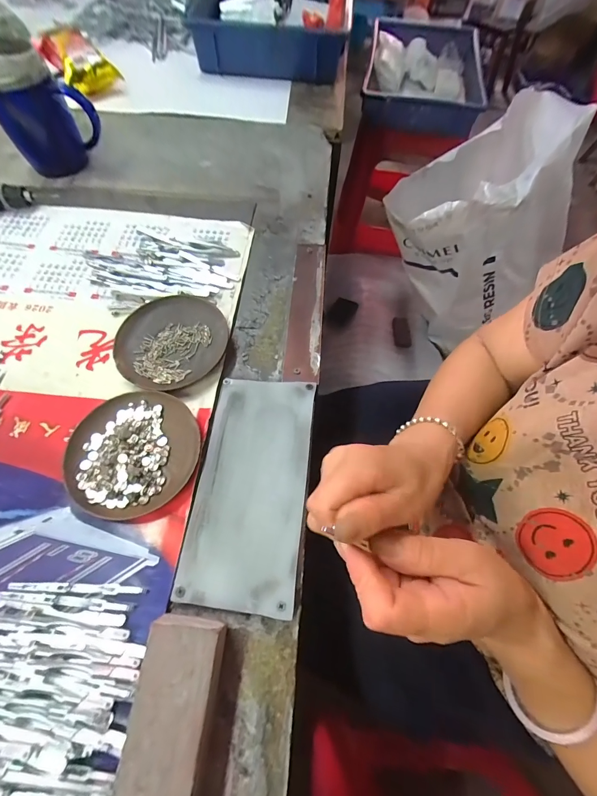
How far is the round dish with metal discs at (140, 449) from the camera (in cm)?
31.1
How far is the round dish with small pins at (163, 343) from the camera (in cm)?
36.6
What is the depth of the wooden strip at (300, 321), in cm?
39.4
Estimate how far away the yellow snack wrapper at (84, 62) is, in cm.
60.6
